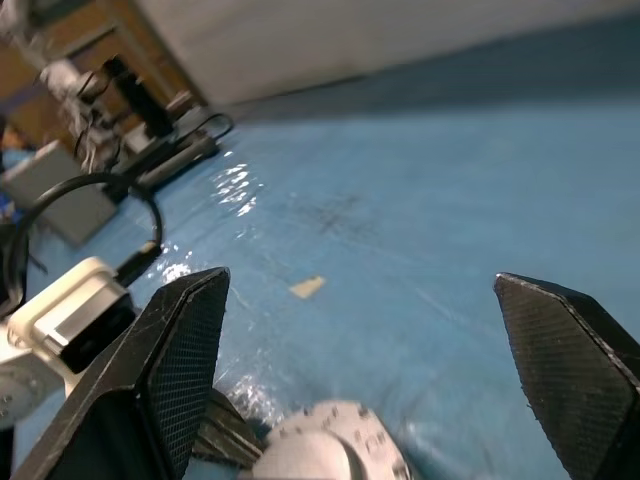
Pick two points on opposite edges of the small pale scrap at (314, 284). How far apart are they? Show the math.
Real size ≈ 3.0 cm
Opposite edges: (294, 294), (325, 279)
Size in the image = √((325 - 294)² + (294 - 279)²) = 34 px
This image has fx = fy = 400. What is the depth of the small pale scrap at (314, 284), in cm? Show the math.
Distance from the camera = focal length × real size / size in the image = 400 × 3.0 / 34 = 35.3 cm
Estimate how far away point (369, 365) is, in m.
0.25
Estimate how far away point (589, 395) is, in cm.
6.8
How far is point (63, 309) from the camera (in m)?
0.18
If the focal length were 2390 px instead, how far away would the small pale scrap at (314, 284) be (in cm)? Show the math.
Distance from the camera = focal length × real size / size in the image = 2390 × 3.0 / 34 = 210.9 cm
